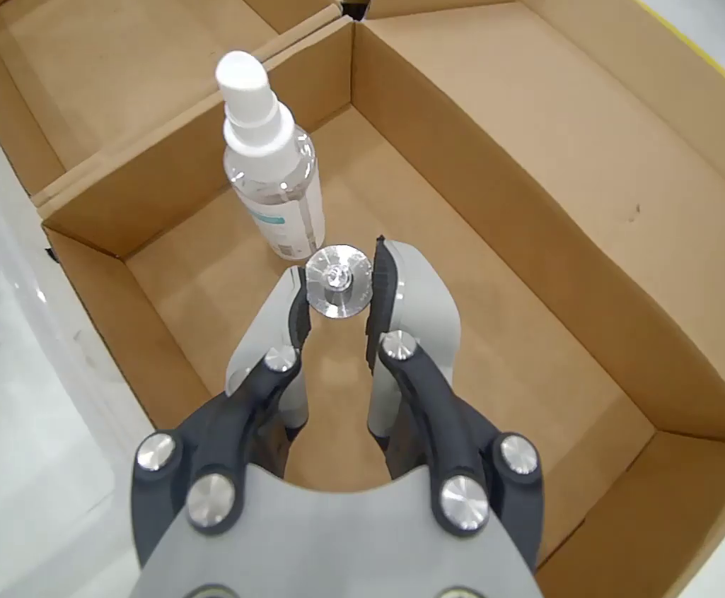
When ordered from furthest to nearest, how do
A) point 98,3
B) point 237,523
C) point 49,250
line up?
1. point 98,3
2. point 49,250
3. point 237,523

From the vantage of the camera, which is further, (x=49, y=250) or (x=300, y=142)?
(x=49, y=250)

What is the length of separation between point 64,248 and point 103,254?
0.039 m

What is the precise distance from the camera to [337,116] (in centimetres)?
24.3

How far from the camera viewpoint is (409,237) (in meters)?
0.230

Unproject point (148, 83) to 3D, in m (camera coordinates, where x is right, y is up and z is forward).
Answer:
(-0.173, 0.173, 0.246)

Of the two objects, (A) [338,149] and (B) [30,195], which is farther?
(A) [338,149]

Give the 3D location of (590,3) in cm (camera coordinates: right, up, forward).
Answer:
(19.8, 25.5, 25.6)

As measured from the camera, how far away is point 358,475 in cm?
20.2

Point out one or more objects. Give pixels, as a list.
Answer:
- clear spray bottle [272,179]

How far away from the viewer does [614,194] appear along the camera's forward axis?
0.606 ft

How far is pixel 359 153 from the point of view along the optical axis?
0.785ft

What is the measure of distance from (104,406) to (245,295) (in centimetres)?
10.5

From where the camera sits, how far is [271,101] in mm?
104

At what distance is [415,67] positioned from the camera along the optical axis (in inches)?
7.02

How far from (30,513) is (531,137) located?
0.375 meters

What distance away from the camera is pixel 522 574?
0.053 metres

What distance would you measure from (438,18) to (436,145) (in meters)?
0.093
